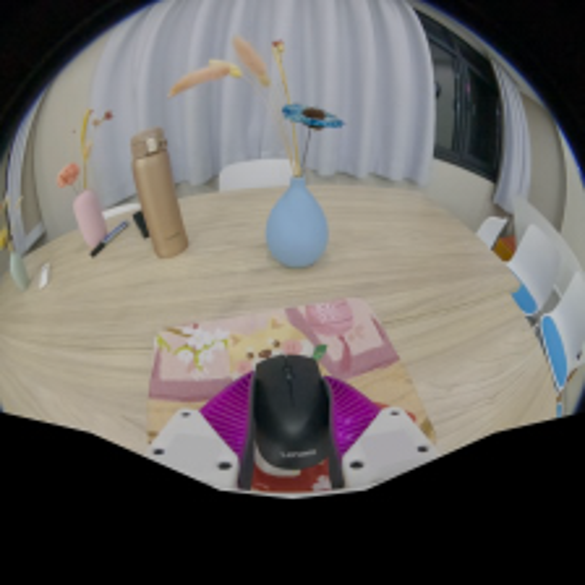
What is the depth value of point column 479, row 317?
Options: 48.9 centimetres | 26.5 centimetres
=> 26.5 centimetres
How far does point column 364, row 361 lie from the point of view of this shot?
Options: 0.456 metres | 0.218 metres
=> 0.218 metres
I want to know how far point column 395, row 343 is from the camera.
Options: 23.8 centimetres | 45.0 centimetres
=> 23.8 centimetres
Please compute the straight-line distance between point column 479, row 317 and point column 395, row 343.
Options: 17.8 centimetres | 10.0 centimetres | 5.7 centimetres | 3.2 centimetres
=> 17.8 centimetres
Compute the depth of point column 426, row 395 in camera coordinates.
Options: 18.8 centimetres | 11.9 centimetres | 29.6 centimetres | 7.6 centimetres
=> 18.8 centimetres
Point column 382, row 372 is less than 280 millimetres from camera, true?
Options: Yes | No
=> Yes
